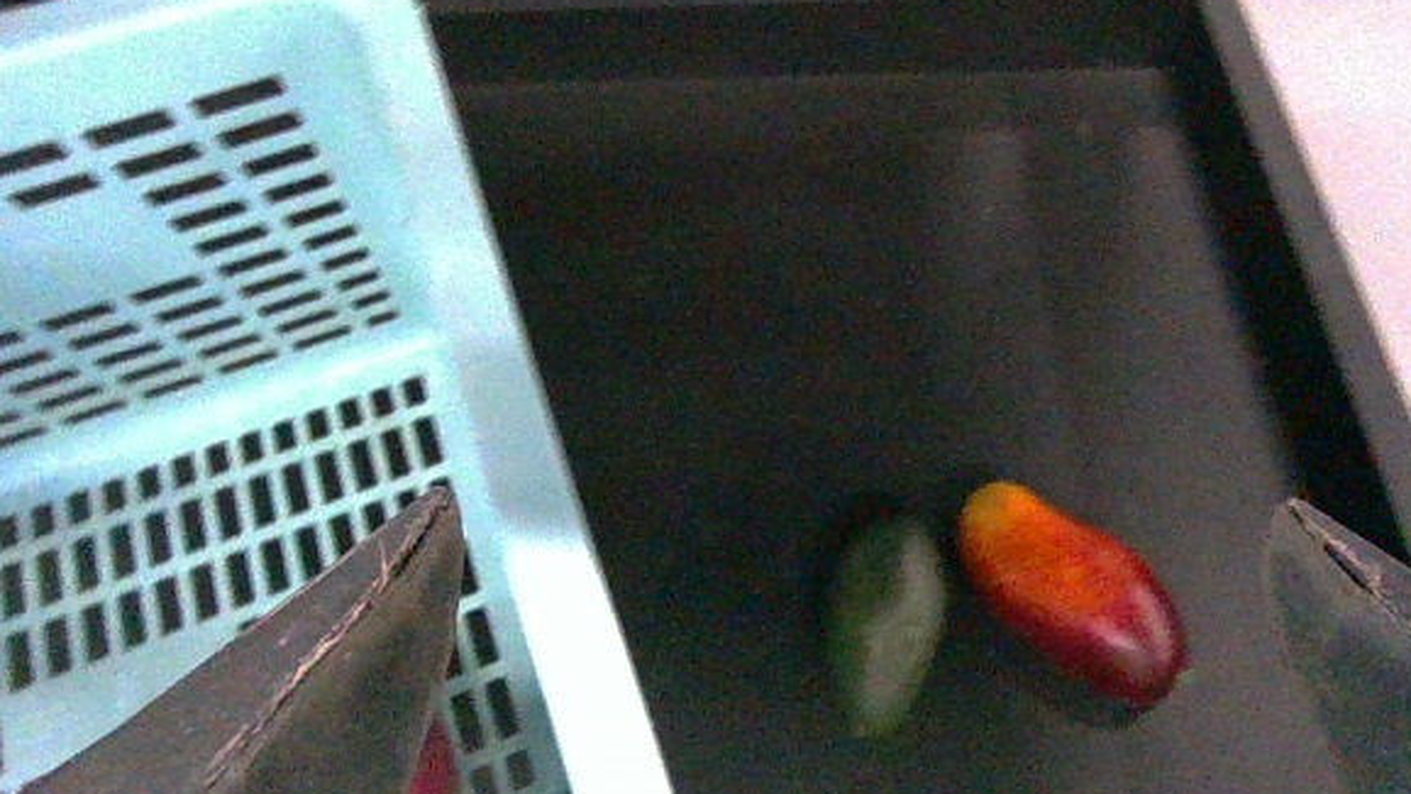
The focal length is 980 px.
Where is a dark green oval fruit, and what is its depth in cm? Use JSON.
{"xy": [884, 621], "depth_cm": 44.9}
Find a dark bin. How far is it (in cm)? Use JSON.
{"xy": [1273, 203], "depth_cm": 55.9}
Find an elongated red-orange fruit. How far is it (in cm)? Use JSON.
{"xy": [1070, 592], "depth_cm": 45.1}
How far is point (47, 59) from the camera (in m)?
0.253
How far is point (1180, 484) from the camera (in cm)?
52.5
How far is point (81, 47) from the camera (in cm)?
25.4
